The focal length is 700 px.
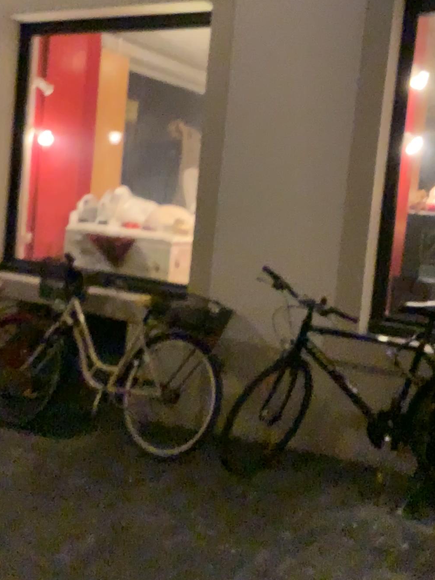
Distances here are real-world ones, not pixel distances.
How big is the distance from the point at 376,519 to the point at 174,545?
0.95 m

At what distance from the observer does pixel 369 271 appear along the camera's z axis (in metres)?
3.79

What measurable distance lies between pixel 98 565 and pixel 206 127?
256cm

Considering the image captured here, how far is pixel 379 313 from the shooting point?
3746 millimetres

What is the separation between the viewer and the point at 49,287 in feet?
15.7

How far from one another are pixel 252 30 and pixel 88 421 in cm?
273

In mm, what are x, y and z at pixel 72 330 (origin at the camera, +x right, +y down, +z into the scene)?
(-942, 260, 4632)

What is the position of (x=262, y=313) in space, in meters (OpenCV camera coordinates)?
(0.27, 0.14, 4.18)

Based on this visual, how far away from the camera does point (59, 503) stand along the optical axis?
3481mm

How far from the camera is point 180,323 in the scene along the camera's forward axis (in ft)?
13.7

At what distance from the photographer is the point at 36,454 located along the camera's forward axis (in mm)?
4140

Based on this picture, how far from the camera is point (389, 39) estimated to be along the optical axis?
145 inches

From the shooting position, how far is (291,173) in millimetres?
4063

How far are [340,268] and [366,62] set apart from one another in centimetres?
115

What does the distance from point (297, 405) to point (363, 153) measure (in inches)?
57.5

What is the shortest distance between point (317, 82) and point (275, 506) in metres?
2.31

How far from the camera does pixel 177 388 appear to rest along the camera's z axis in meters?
4.49

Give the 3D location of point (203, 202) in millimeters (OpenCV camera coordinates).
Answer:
(-88, -543, 4348)
